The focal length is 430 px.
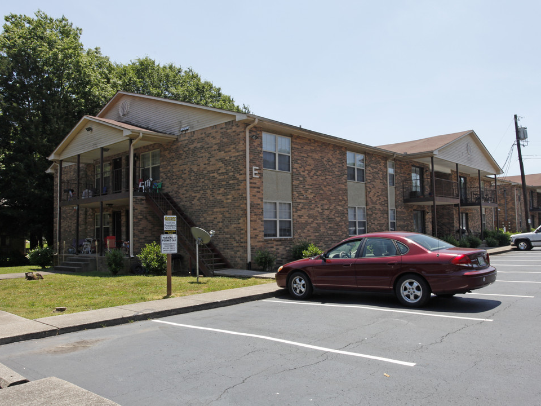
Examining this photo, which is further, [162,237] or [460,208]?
[460,208]

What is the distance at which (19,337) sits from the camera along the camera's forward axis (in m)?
6.76

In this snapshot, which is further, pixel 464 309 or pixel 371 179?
pixel 371 179

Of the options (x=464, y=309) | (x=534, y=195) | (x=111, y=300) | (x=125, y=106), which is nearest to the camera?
(x=464, y=309)

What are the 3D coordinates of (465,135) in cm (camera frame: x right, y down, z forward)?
(1234, -429, 2733)

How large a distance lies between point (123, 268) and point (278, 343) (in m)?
12.2

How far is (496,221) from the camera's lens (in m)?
38.5

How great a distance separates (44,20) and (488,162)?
113 ft

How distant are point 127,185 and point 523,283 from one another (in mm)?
16961

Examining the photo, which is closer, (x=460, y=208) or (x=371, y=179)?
(x=371, y=179)

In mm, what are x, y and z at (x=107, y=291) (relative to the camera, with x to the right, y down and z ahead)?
(-4333, 2342, 11517)

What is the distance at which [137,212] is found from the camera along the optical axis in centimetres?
1812

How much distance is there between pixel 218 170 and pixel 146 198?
374 cm

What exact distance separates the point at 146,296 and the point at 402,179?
60.0 ft

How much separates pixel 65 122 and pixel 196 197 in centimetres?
1741

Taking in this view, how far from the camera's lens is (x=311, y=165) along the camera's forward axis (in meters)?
18.8

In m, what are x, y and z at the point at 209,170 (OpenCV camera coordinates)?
(-2.42, -1.28, 17.13)

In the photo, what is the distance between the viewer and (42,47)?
2945cm

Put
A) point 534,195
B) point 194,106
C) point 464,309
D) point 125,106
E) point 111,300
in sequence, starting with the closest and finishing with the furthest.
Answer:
point 464,309
point 111,300
point 194,106
point 125,106
point 534,195

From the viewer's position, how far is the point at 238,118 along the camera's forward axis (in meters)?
15.9

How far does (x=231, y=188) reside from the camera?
16225 mm

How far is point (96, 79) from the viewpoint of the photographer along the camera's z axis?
31659 mm

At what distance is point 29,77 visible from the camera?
29.4m
